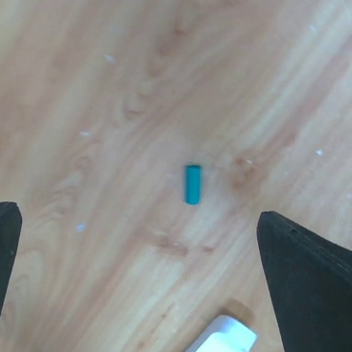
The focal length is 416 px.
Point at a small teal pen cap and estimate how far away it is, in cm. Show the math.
Pixel: (192, 184)
Endpoints: (193, 164), (193, 204)
Apparent size = 204 - 164 = 40 px
True size ≈ 3.2 cm
Distance from the camera = focal length × true size / apparent size = 416 × 3.2 / 40 = 33.3 cm
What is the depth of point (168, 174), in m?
0.336
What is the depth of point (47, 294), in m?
0.387
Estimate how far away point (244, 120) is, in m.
0.313
